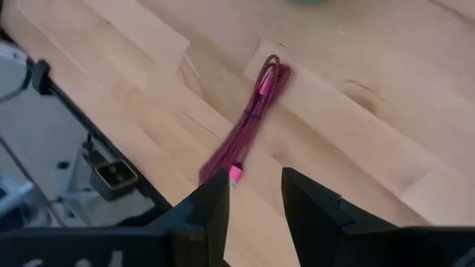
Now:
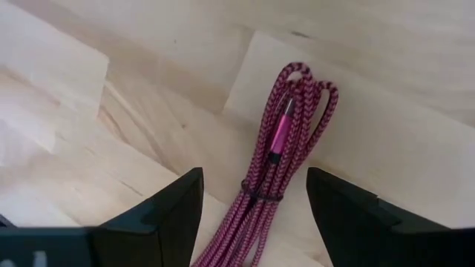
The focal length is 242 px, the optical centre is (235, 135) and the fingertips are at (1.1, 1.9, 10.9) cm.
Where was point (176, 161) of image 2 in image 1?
[213, 99]
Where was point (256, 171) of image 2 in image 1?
[251, 103]
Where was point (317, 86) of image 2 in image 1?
[282, 66]
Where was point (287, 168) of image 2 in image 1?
[265, 102]
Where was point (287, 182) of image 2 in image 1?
[264, 110]
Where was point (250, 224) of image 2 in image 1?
[243, 134]
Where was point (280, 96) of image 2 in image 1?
[266, 69]
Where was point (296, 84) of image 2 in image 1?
[273, 64]
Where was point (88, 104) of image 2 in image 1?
[171, 64]
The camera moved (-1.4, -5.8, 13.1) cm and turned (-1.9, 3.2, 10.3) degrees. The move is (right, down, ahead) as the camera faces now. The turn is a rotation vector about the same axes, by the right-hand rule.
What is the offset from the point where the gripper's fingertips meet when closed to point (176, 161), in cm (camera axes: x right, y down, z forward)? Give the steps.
Match in image 1: (213, 99)
Lens distortion: small
With the camera's turn undone = (213, 99) rotated by (1.9, -3.2, -10.3) degrees = (192, 96)
Parallax in y = 96 - 161 = -65 px
Pixels from centre = 96 - 135 = -39 px
Depth = (focal length · move down - pixels from centre · move ahead) / parallax = (242 · (-5.8) - (-39) · 13.1) / (-65) = (-1403.6 - (-510.9)) / (-65) = -892.7 / (-65) = 13.7 cm
Right of the camera = (x - centre x) · depth / focal length = (176 - 235) · 13.7 / 242 = -3.3 cm
Down from the camera = (y - centre y) · depth / focal length = (161 - 135) · 13.7 / 242 = 1.5 cm
From the fingertips = (right, down, depth) - fingertips = (-3.3, 1.5, 13.7) - (1.1, 1.9, 10.9) = (-4.4, -0.4, 2.8) cm
Between the fingers? no
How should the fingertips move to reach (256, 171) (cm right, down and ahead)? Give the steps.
Match in image 1: (251, 103)
Lens distortion: small
With the camera's turn undone = (251, 103) rotated by (1.9, -3.2, -10.3) degrees = (231, 94)
Parallax in y = 94 - 171 = -77 px
Pixels from centre = 94 - 135 = -41 px
Depth = (focal length · move down - pixels from centre · move ahead) / parallax = (242 · (-5.8) - (-41) · 13.1) / (-77) = (-1403.6 - (-537.1)) / (-77) = -866.5 / (-77) = 11.3 cm
Right of the camera = (x - centre x) · depth / focal length = (256 - 235) · 11.3 / 242 = 1.0 cm
Down from the camera = (y - centre y) · depth / focal length = (171 - 135) · 11.3 / 242 = 1.7 cm
From the fingertips = (right, down, depth) - fingertips = (1.0, 1.7, 11.3) - (1.1, 1.9, 10.9) = (-0.1, -0.2, 0.4) cm
Between the fingers? yes
